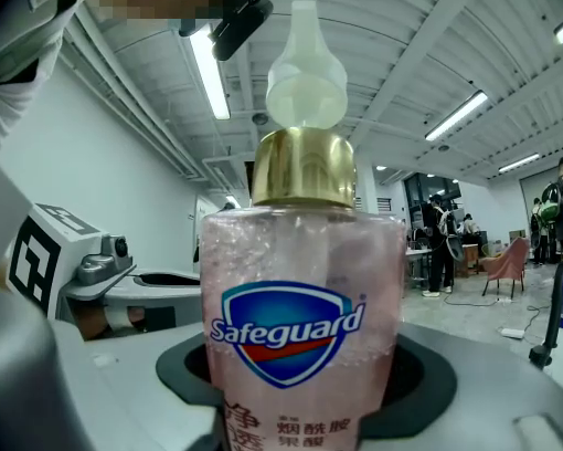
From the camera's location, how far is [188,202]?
133.08 inches

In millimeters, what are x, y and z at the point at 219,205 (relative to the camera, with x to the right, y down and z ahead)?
(-1794, -592, 4762)

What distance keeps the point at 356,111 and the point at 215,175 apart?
277.3 centimetres

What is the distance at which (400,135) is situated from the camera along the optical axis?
2.316 m

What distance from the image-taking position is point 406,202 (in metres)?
4.403

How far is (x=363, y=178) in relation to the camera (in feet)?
8.902

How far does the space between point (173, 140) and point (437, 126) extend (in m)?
3.677

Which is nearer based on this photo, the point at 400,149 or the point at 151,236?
the point at 151,236

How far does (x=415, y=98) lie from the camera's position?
1.526 metres

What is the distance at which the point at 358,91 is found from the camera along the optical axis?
1.661m

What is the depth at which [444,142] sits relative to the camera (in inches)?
80.83

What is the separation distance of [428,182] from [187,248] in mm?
6616

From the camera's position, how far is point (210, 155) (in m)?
3.083

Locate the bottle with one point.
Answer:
(301, 344)

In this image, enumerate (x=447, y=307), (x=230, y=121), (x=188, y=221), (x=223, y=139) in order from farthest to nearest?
1. (x=188, y=221)
2. (x=223, y=139)
3. (x=230, y=121)
4. (x=447, y=307)

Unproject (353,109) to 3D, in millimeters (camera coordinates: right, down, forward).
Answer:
(965, -1663, 1986)

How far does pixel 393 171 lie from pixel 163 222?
563.0 centimetres

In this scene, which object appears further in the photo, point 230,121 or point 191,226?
point 191,226
